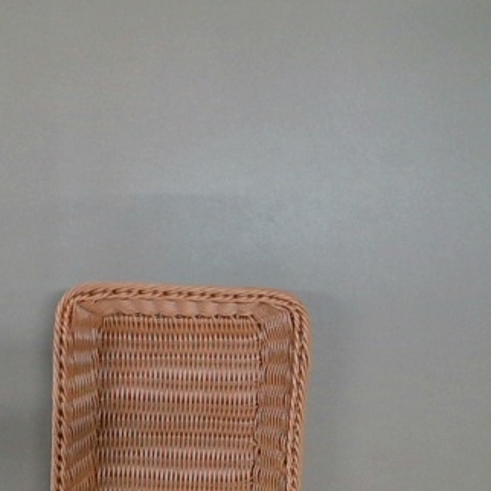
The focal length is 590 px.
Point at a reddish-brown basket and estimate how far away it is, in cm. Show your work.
Pixel: (180, 381)
Endpoints: (54, 451), (301, 458)
Size in the image = sqrt((301 - 54)^2 + (458 - 451)^2) = 247 px
Actual size ≈ 24.1 cm
Depth = focal length * actual size / size in the image = 590 * 24.1 / 247 = 57.6 cm
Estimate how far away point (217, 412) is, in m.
0.628
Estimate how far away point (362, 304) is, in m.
0.624
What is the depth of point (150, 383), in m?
0.624
